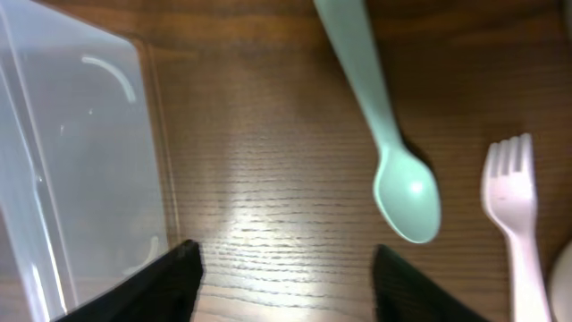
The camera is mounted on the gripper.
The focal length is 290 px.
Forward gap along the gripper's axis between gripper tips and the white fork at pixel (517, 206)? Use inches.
Close to 2.6 in.
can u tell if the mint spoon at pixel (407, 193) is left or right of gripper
I'm going with right.
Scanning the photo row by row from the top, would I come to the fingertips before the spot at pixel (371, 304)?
Yes.
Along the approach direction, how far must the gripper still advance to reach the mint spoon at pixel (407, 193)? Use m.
That'd be 0.070 m.
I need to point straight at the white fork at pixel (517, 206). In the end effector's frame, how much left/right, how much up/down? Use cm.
Go 13.2 cm to the right and 2.0 cm down.
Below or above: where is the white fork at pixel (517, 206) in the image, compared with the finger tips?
The white fork at pixel (517, 206) appears above the finger tips in the image.
